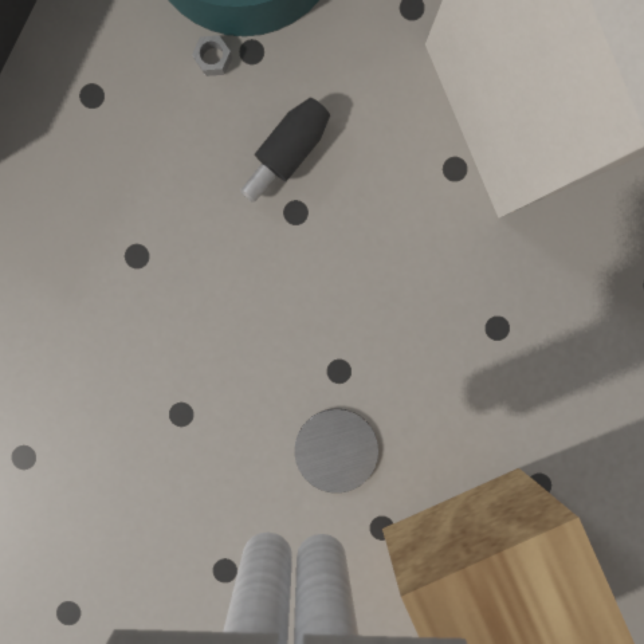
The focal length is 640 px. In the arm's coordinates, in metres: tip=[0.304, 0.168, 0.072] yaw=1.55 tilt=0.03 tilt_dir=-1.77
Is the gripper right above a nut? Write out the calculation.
Nut: pixel (204, 47)
Going straight down, the gripper lands at: (303, 476)
Error right in the picture ~ -0.034 m
Error up in the picture ~ 0.126 m
Picture right, in the arm's axes = (cos(yaw), sin(yaw)) = (cos(1.55), sin(1.55)) = (0.021, 1.000)
Picture up, in the arm's axes = (-sin(yaw), cos(yaw)) = (-1.000, 0.021)
Move = error right * picture right + error up * picture up = -0.034 * (0.021, 1.000) + 0.126 * (-1.000, 0.021) = (-0.127, -0.031) m
Goal = tip + move = (0.304, 0.168) + (-0.127, -0.031) = (0.177, 0.137) m
Length of the move = sqrt((-0.127)**2 + (-0.031)**2) = 0.131 m
Lined up (within 0.02 m)? 0.131 >= 0.02, so no
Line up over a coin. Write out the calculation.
Coin: pixel (336, 451)
Going straight down, the gripper lands at: (303, 476)
Error right in the picture ~ 0.010 m
Error up in the picture ~ 0.008 m
Picture right, in the arm's axes = (cos(yaw), sin(yaw)) = (cos(1.55), sin(1.55)) = (0.021, 1.000)
Picture up, in the arm's axes = (-sin(yaw), cos(yaw)) = (-1.000, 0.021)
Move = error right * picture right + error up * picture up = 0.010 * (0.021, 1.000) + 0.008 * (-1.000, 0.021) = (-0.008, 0.010) m
Goal = tip + move = (0.304, 0.168) + (-0.008, 0.010) = (0.296, 0.178) m
Length of the move = sqrt((-0.008)**2 + 0.010**2) = 0.013 m
Lined up before the move (within 0.02 m)? 0.013 < 0.02, so yes
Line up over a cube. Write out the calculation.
Cube: pixel (503, 569)
Going straight down, the gripper lands at: (303, 476)
Error right in the picture ~ 0.048 m
Error up in the picture ~ -0.008 m
Picture right, in the arm's axes = (cos(yaw), sin(yaw)) = (cos(1.55), sin(1.55)) = (0.021, 1.000)
Picture up, in the arm's axes = (-sin(yaw), cos(yaw)) = (-1.000, 0.021)
Move = error right * picture right + error up * picture up = 0.048 * (0.021, 1.000) + (-0.008) * (-1.000, 0.021) = (0.009, 0.048) m
Goal = tip + move = (0.304, 0.168) + (0.009, 0.048) = (0.313, 0.216) m
Length of the move = sqrt(0.009**2 + 0.048**2) = 0.049 m
Lined up before the move (within 0.02 m)? 0.049 >= 0.02, so no
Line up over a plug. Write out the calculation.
Plug: pixel (287, 146)
Going straight down, the gripper lands at: (303, 476)
Error right in the picture ~ -0.008 m
Error up in the picture ~ 0.096 m
Picture right, in the arm's axes = (cos(yaw), sin(yaw)) = (cos(1.55), sin(1.55)) = (0.021, 1.000)
Picture up, in the arm's axes = (-sin(yaw), cos(yaw)) = (-1.000, 0.021)
Move = error right * picture right + error up * picture up = -0.008 * (0.021, 1.000) + 0.096 * (-1.000, 0.021) = (-0.096, -0.006) m
Goal = tip + move = (0.304, 0.168) + (-0.096, -0.006) = (0.208, 0.162) m
Length of the move = sqrt((-0.096)**2 + (-0.006)**2) = 0.096 m
Lined up before the move (within 0.02 m)? 0.096 >= 0.02, so no
